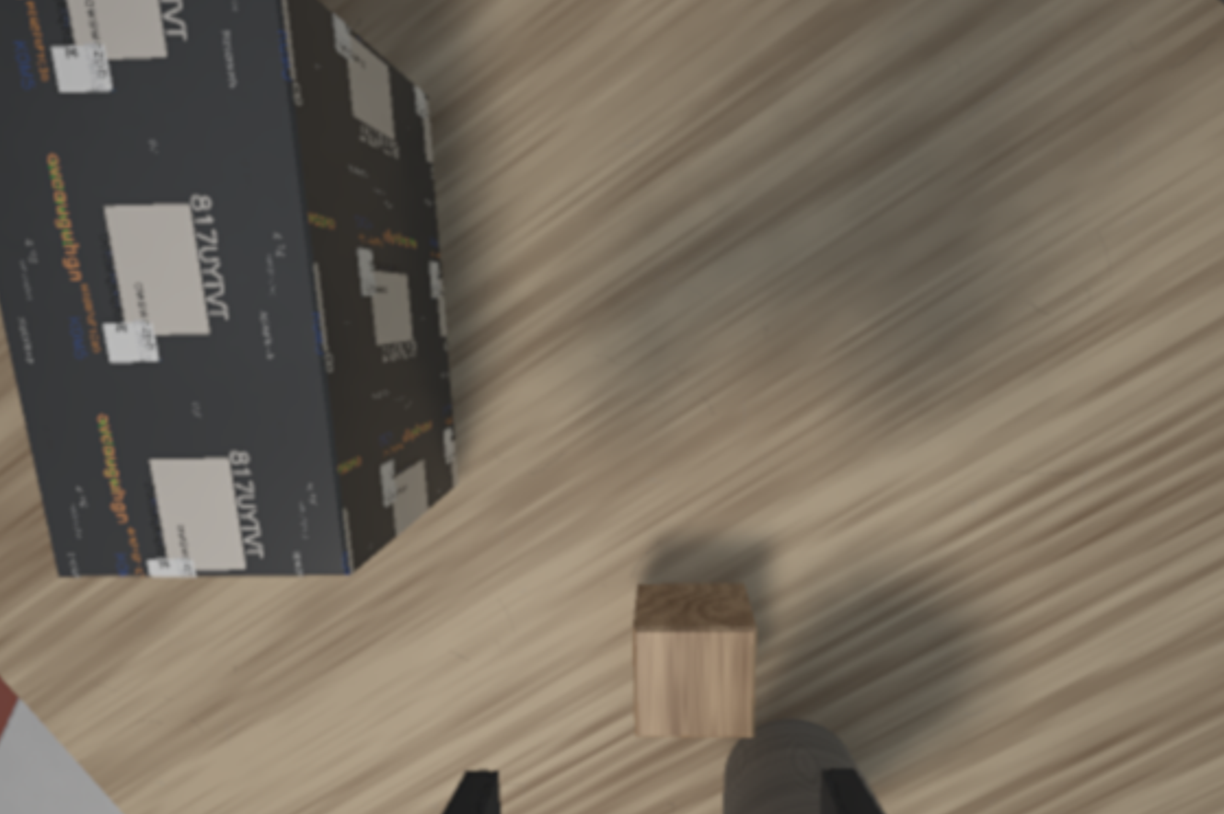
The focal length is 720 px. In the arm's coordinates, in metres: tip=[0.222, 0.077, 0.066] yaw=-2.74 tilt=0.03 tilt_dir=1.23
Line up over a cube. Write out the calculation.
Cube: pixel (693, 661)
Spot straight below the gripper: (662, 632)
Gap right in the picture ≈ 0.009 m
Gap up in the picture ≈ -0.009 m
Picture right, in the arm's axes = (cos(yaw), sin(yaw)) = (cos(-2.74), sin(-2.74)) = (-0.920, -0.391)
Picture up, in the arm's axes = (-sin(yaw), cos(yaw)) = (0.391, -0.920)
Move = gap right · picture right + gap up · picture up = 0.009 · (-0.920, -0.391) + (-0.009) · (0.391, -0.920) = (-0.012, 0.005) m
New position = tip + move = (0.222, 0.077) + (-0.012, 0.005) = (0.210, 0.082) m
Length of the move = √((-0.012)² + 0.005²) = 0.013 m
Lined up before the move (within 0.02 m)? 0.013 < 0.02, so yes
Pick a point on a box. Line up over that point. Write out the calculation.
Box: pixel (206, 268)
Spot straight below the gripper: (662, 632)
Gap right in the picture ≈ -0.089 m
Gap up in the picture ≈ 0.101 m
Picture right, in the arm's axes = (cos(yaw), sin(yaw)) = (cos(-2.74), sin(-2.74)) = (-0.920, -0.391)
Picture up, in the arm's axes = (-sin(yaw), cos(yaw)) = (0.391, -0.920)
Move = gap right · picture right + gap up · picture up = -0.089 · (-0.920, -0.391) + 0.101 · (0.391, -0.920) = (0.121, -0.058) m
New position = tip + move = (0.222, 0.077) + (0.121, -0.058) = (0.343, 0.019) m
Length of the move = √(0.121² + (-0.058)²) = 0.134 m
Lined up before the move (within 0.02 m)? 0.134 ≥ 0.02, so no
